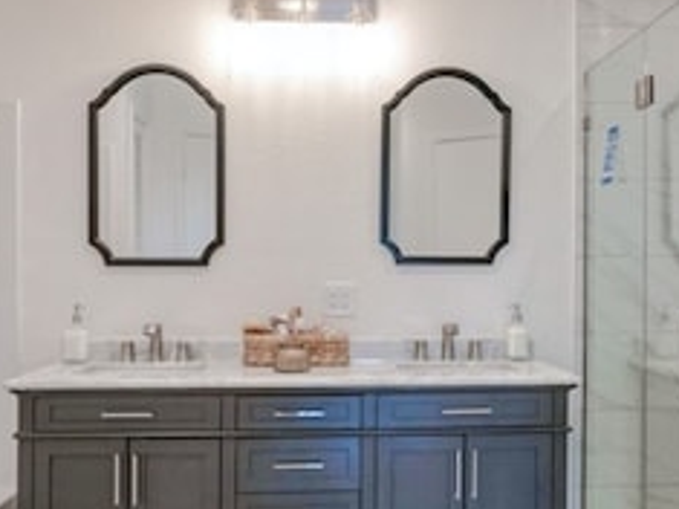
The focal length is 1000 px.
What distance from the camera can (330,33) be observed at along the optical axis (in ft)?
11.9

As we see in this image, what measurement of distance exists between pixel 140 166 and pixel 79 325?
59 cm

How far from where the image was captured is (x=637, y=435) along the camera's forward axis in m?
3.22

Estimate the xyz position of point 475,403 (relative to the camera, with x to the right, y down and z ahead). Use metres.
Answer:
(0.42, 0.45, 2.99)

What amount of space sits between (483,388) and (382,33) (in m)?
1.37

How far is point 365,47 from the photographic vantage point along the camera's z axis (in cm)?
362

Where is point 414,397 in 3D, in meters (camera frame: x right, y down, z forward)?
(0.23, 0.43, 3.00)

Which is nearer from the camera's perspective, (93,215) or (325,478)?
(325,478)

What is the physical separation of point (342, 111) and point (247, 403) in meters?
1.16

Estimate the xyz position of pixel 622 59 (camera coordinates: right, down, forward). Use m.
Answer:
(0.94, -0.65, 3.28)

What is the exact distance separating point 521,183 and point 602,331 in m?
0.61

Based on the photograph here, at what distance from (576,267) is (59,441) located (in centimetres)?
181

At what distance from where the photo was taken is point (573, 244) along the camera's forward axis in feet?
11.7

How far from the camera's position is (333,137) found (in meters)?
3.62

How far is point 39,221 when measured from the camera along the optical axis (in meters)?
3.67

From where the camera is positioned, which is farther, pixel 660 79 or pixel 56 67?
pixel 56 67

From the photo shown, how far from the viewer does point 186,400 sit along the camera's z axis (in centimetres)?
302

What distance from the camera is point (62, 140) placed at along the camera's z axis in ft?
12.1

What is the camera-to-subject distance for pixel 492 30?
11.8 ft

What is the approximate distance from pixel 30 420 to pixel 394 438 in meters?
1.05
